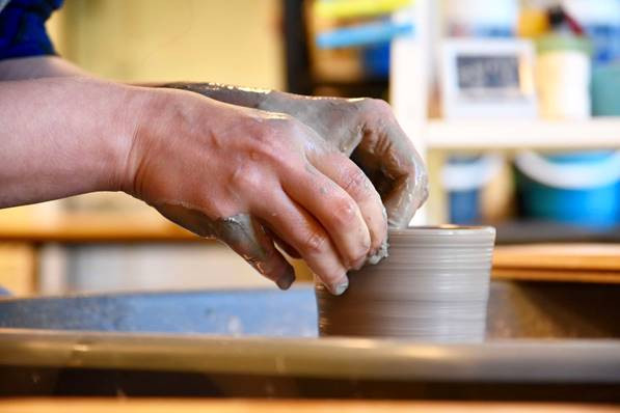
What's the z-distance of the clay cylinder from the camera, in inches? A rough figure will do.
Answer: 39 inches
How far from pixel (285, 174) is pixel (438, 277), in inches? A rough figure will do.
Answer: 6 inches
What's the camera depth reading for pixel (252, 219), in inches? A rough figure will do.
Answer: 36 inches
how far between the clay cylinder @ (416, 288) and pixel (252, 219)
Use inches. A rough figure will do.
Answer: 5 inches
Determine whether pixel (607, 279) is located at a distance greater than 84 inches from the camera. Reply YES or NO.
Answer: NO
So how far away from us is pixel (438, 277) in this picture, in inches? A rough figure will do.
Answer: 39 inches
